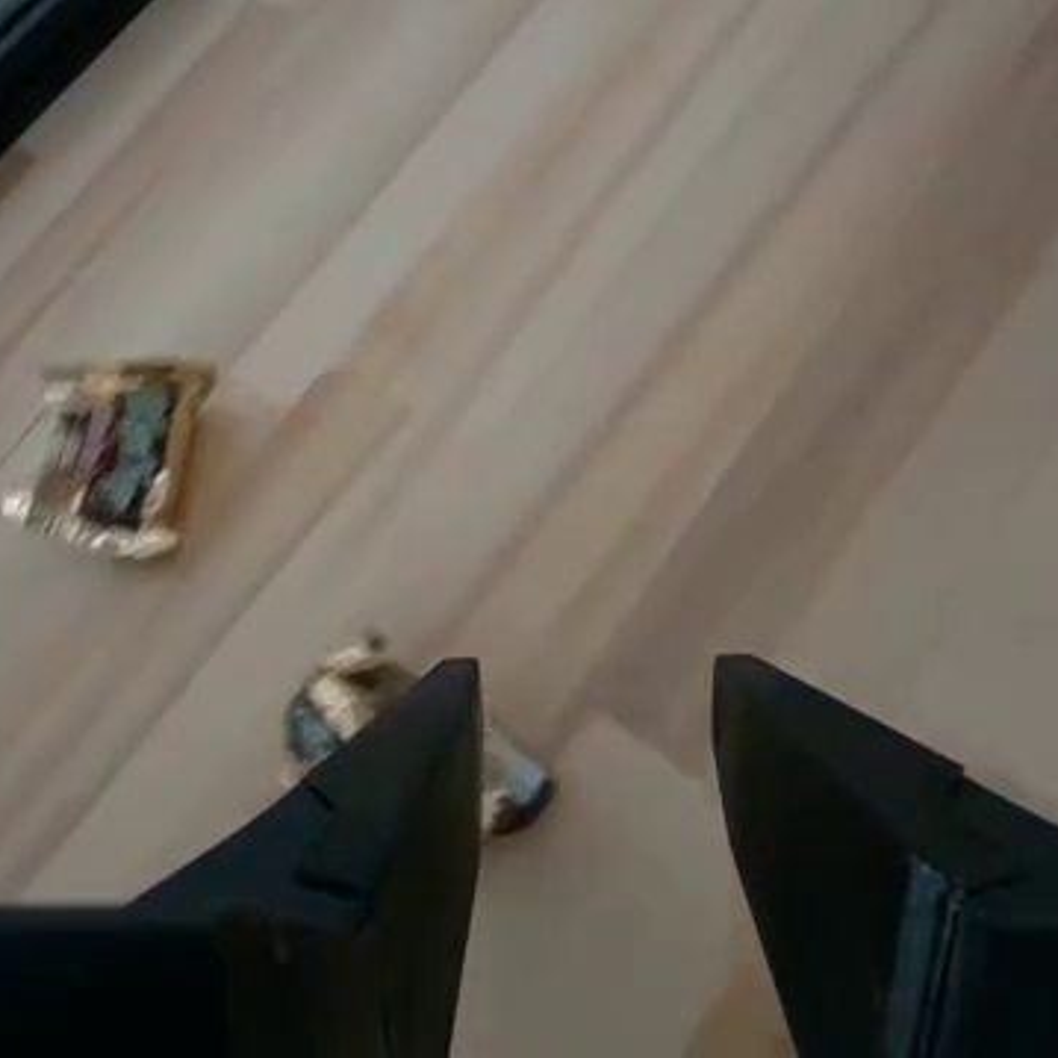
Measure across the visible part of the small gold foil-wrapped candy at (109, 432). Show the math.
True size: about 4.1 cm
Endpoints: (85, 545), (124, 363)
Size in the image = sqrt((124 - 85)^2 + (545 - 363)^2) = 186 px
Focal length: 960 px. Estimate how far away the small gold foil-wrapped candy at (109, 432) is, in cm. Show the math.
Distance from the camera = focal length * true size / size in the image = 960 * 4.1 / 186 = 21.2 cm
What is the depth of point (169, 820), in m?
0.179
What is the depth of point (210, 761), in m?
0.182
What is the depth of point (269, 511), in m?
0.204
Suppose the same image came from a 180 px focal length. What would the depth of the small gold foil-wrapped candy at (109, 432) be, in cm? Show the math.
Distance from the camera = focal length * true size / size in the image = 180 * 4.1 / 186 = 4.0 cm
